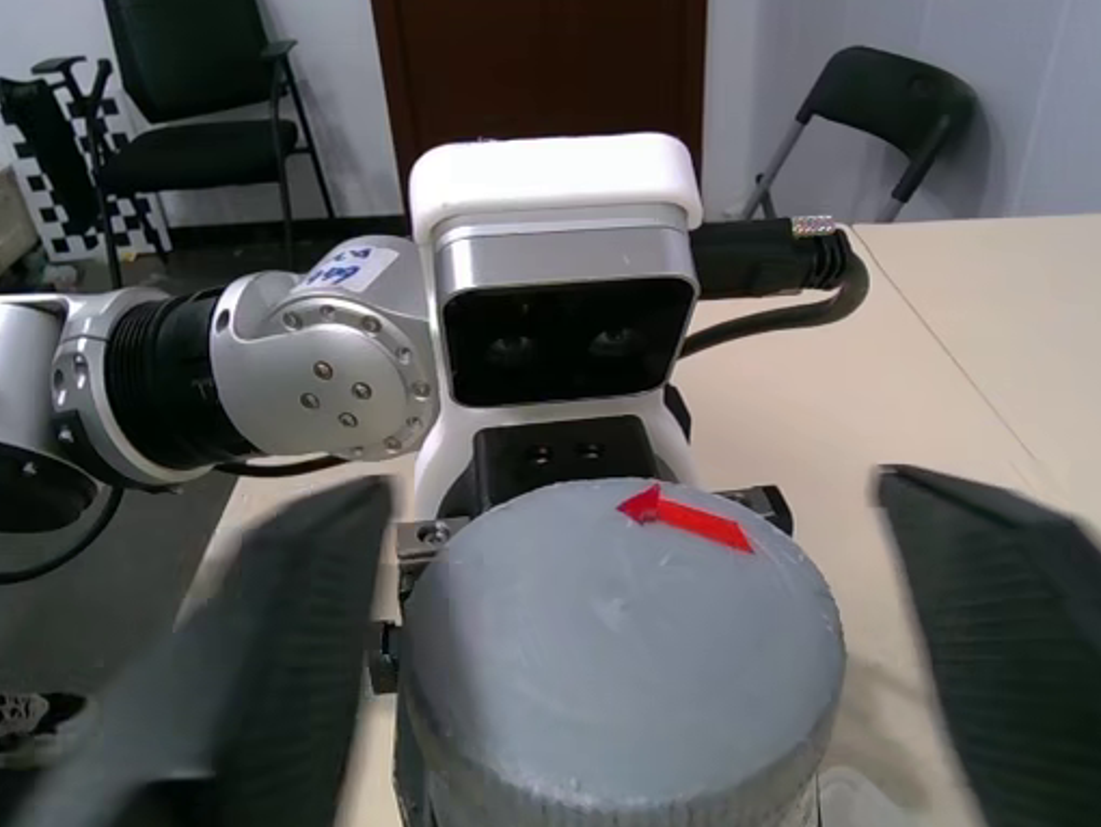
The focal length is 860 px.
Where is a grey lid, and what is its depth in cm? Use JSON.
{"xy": [622, 685], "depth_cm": 7.6}
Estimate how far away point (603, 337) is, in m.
0.145
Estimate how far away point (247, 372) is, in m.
0.234
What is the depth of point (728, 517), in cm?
9.1
